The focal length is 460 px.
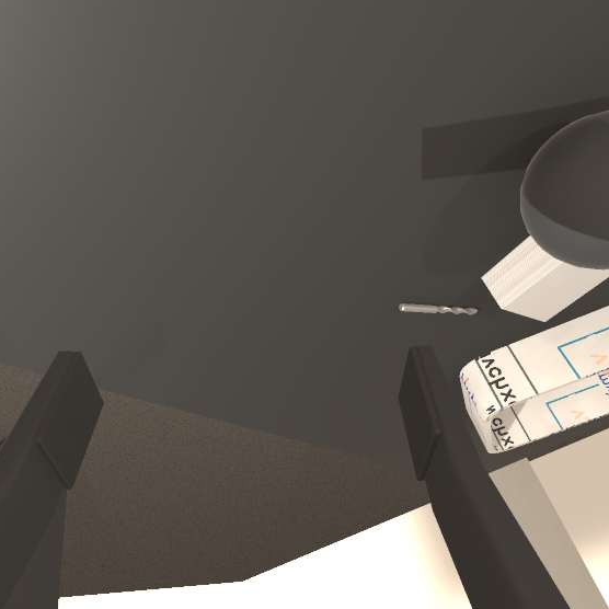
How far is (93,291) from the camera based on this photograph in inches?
8.54

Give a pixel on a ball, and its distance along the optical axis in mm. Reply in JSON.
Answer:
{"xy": [572, 194], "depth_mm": 178}

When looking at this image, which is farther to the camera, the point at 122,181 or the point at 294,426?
the point at 294,426

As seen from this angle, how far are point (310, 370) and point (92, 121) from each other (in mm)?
218

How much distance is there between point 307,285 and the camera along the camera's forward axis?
25.2 cm

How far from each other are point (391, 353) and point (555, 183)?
17.9 cm

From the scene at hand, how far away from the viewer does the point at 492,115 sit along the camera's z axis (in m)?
0.193

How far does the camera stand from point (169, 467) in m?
2.319

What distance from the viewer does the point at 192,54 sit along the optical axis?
14.7cm

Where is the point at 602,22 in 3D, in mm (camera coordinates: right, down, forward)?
(113, -107, 173)

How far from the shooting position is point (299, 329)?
283 millimetres

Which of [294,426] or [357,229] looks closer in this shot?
[357,229]

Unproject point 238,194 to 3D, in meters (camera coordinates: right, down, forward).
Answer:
(-0.028, -0.047, 0.193)

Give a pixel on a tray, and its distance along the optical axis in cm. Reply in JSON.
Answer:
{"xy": [537, 376], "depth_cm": 35.2}

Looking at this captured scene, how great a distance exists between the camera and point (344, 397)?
0.375 metres

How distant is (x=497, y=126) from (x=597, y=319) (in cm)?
23.4

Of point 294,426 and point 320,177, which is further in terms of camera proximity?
point 294,426

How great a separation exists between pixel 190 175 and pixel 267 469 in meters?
2.719

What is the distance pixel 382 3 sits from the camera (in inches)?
5.86
